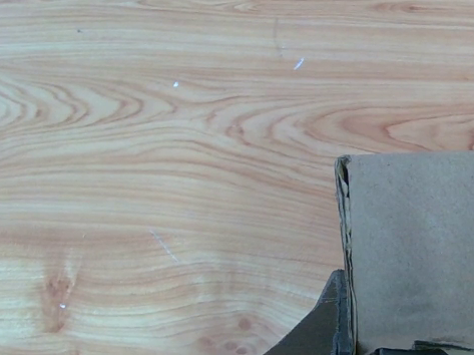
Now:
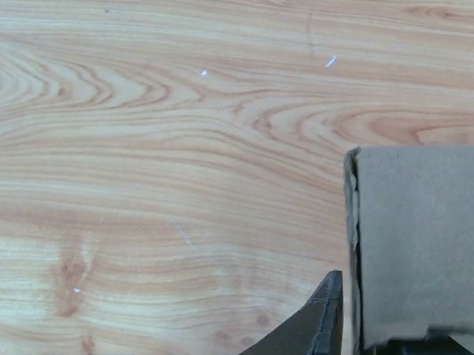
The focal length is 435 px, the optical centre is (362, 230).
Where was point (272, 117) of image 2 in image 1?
[244, 123]
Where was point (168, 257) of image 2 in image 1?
[150, 267]
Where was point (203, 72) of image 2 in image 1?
[175, 84]
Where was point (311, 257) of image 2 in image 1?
[288, 258]
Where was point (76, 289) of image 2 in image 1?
[62, 305]
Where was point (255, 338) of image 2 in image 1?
[239, 342]
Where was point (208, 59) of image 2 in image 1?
[179, 71]
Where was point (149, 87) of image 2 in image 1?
[123, 102]
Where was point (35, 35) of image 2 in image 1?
[11, 60]
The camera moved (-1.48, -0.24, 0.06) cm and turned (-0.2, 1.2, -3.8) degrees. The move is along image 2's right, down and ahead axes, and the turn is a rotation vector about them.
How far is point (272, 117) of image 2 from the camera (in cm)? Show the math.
Same point in image 1: (244, 123)
Lens distortion: small
Corrected for the turn = (244, 123) rotated by (0.2, -1.2, 3.8) degrees = (242, 113)
Disparity in x = 242 − 272 = -30 px
Pixels from centre = 242 − 362 = -120 px
Depth = (focal length × move right − pixels from centre × move ahead) ÷ disparity = (435 × (-1.48) − (-120) × 0.06) ÷ (-30) = (-643.8 − (-7.2)) ÷ (-30) = -636.6 ÷ (-30) = 21.2 cm
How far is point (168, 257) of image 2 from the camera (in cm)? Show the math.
Same point in image 1: (150, 267)
Lens distortion: small
Corrected for the turn = (150, 267) rotated by (0.2, -1.2, 3.8) degrees = (137, 251)
Disparity in x = 137 − 168 = -31 px
Pixels from centre = 137 − 362 = -225 px
Depth = (focal length × move right − pixels from centre × move ahead) ÷ disparity = (435 × (-1.48) − (-225) × 0.06) ÷ (-31) = (-643.8 − (-13.5)) ÷ (-31) = -630.3 ÷ (-31) = 20.3 cm
